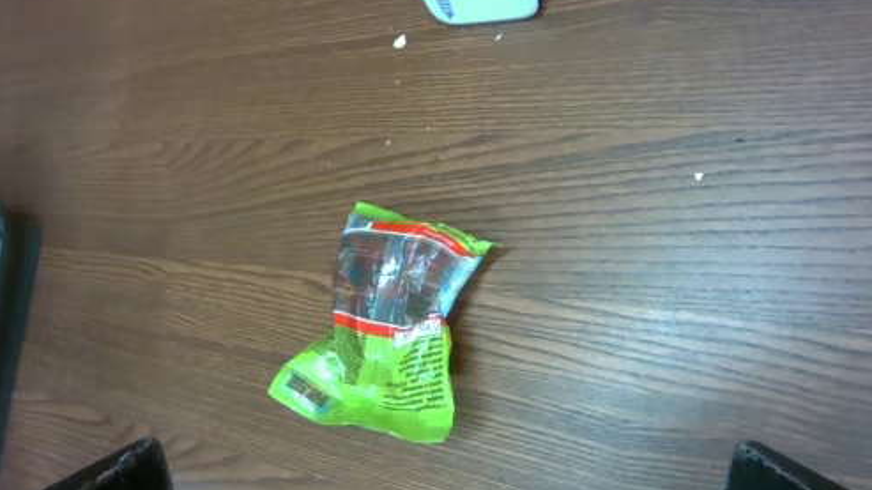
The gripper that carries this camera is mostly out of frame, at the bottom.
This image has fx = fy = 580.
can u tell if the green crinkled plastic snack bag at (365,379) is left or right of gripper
left
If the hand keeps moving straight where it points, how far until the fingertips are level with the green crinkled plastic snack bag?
about 0.26 metres
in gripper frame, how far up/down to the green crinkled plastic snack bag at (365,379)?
down: 0.17 metres
